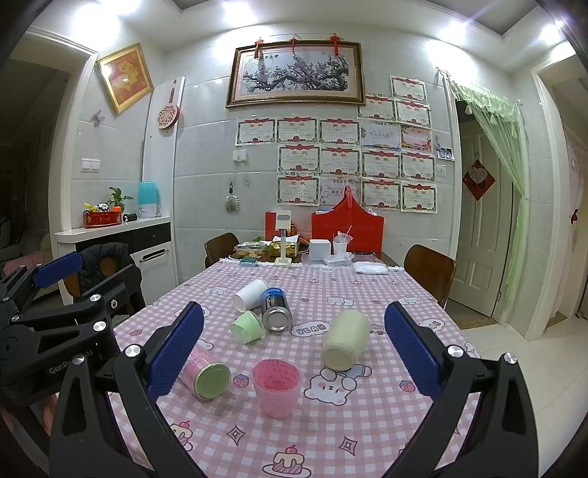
How far is the spot at pixel (480, 189) from the spot at pixel (171, 280)?
A) 583 cm B) 294 cm
B
How far is the spot at pixel (271, 234) from the spot at pixel (151, 149)?
A) 126 cm B) 79 cm
A
How far is the spot at pixel (355, 353) from the spot at pixel (336, 98)?
A) 147 cm B) 252 cm C) 433 cm
A
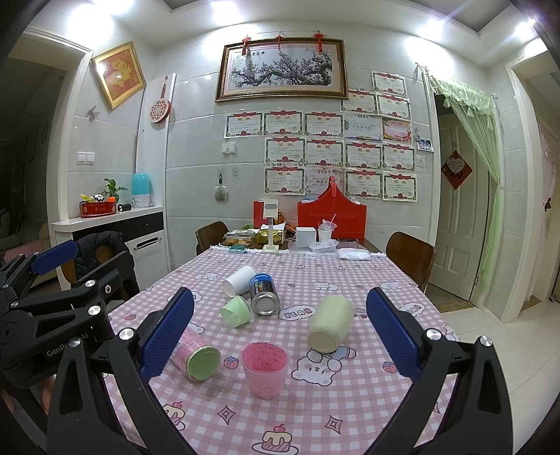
How far is the spot at pixel (124, 315) from the spot at pixel (285, 361)?
A) 40 cm B) 22 cm C) 13 cm D) 7 cm
A
How far is the spot at pixel (163, 173) from the spot at pixel (218, 81)?
A) 57 cm B) 84 cm
B
How far is the spot at pixel (126, 141) from the spot at pixel (134, 211)?
A) 67 cm B) 120 cm C) 20 cm D) 37 cm
A
